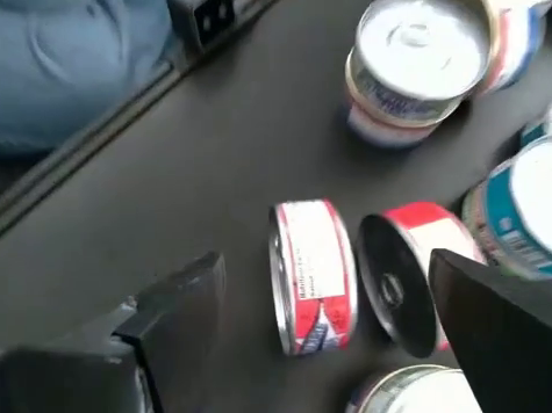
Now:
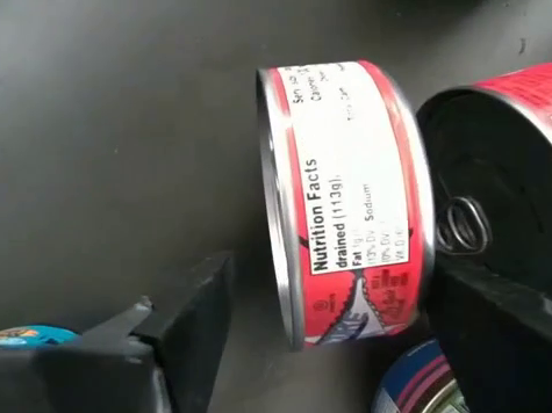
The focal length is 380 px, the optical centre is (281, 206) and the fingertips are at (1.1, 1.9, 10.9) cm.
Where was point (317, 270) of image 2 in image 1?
[301, 297]
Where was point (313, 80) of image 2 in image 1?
[299, 209]
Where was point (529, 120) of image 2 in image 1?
[399, 232]
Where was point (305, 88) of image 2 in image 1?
[295, 213]
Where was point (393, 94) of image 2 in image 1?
[335, 216]
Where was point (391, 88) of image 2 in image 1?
[334, 213]
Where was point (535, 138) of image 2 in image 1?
[402, 239]
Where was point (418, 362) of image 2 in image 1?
[371, 380]
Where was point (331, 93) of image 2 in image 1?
[307, 215]
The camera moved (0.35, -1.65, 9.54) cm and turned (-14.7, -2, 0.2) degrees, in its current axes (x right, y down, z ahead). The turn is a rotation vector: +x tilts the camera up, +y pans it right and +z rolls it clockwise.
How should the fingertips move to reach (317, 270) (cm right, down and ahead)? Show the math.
Match in image 1: (301, 297)
Lens distortion: small
Without the rotation = (301, 297) rotated by (14.7, 2, -0.2) degrees = (314, 198)
Parallax in y = 198 - 270 = -72 px
Pixels from centre = 198 - 206 = -8 px
Depth = (focal length · move down - pixels from centre · move ahead) / parallax = (380 · (-1.65) - (-8) · 9.54) / (-72) = (-627 - (-76.32)) / (-72) = -550.68 / (-72) = 7.6 cm
Right of the camera = (x - centre x) · depth / focal length = (317 - 281) · 7.6 / 380 = 0.7 cm
Down from the camera = (y - centre y) · depth / focal length = (270 - 206) · 7.6 / 380 = 1.3 cm
From the fingertips = (right, down, depth) - fingertips = (0.7, 1.3, 7.6) - (1.1, 1.9, 10.9) = (-0.4, -0.6, -3.3) cm
Would the fingertips close on that exact spot? maybe
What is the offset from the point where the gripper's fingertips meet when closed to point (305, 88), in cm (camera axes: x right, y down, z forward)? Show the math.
Match in image 1: (295, 213)
Lens distortion: small
Without the rotation = (295, 213) rotated by (14.7, 2, -0.2) degrees = (309, 114)
Parallax in y = 114 - 88 = 26 px
Pixels from centre = 114 - 206 = -92 px
Depth = (focal length · move down - pixels from centre · move ahead) / parallax = (380 · (-1.65) - (-92) · 9.54) / 26 = (-627 - (-877.68)) / 26 = 250.68 / 26 = 9.6 cm
Right of the camera = (x - centre x) · depth / focal length = (305 - 281) · 9.6 / 380 = 0.6 cm
Down from the camera = (y - centre y) · depth / focal length = (88 - 206) · 9.6 / 380 = -3.0 cm
From the fingertips = (right, down, depth) - fingertips = (0.6, -3.0, 9.6) - (1.1, 1.9, 10.9) = (-0.5, -4.9, -1.3) cm
Would the fingertips close on that exact spot? no
